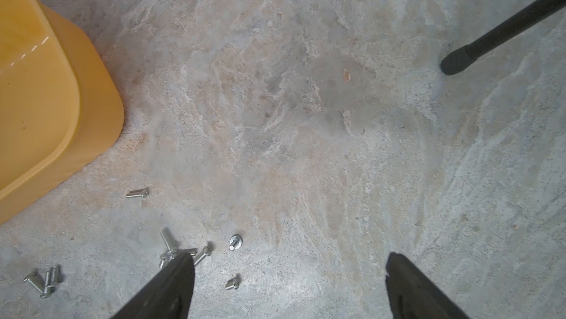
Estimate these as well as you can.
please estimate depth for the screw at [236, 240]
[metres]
0.235 m.
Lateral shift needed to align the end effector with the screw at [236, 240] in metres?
Left 0.056 m.
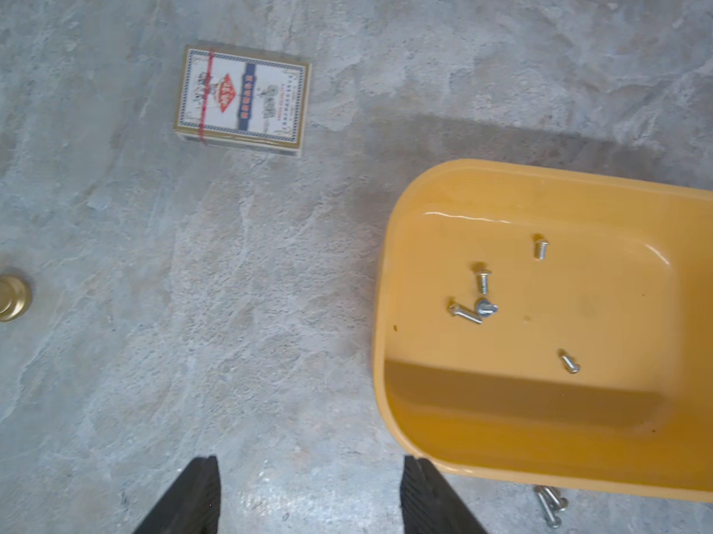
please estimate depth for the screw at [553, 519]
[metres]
0.260 m.
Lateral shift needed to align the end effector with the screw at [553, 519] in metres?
Right 0.162 m.
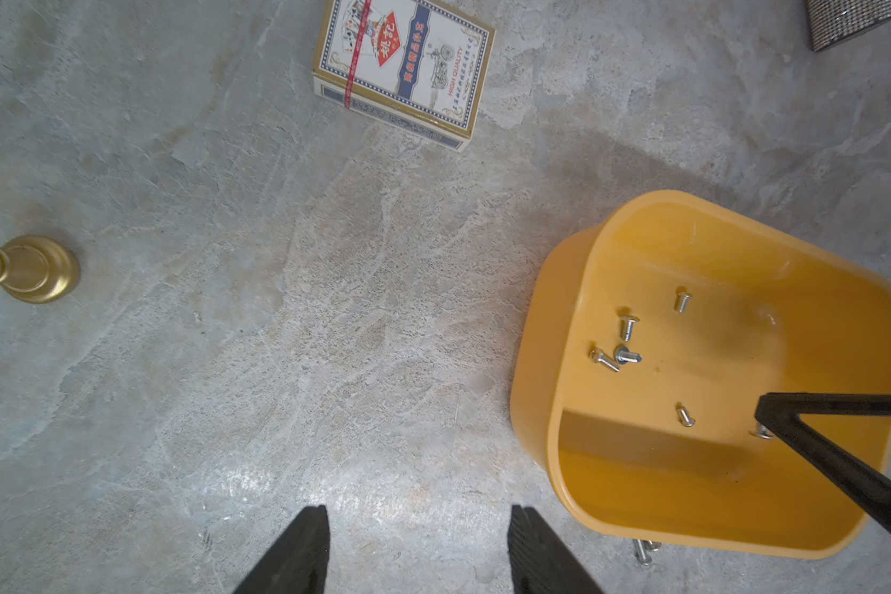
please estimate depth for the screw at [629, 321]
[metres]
0.240 m.
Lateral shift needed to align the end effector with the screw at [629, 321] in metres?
Right 0.139 m.
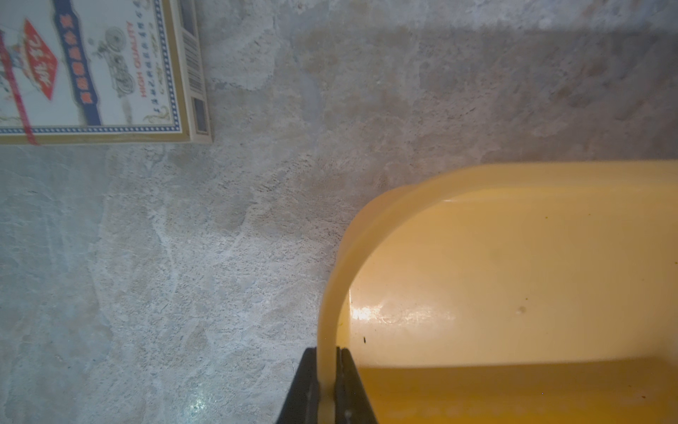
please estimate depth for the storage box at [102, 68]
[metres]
0.095 m.
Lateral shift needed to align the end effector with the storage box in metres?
Left 0.091 m.
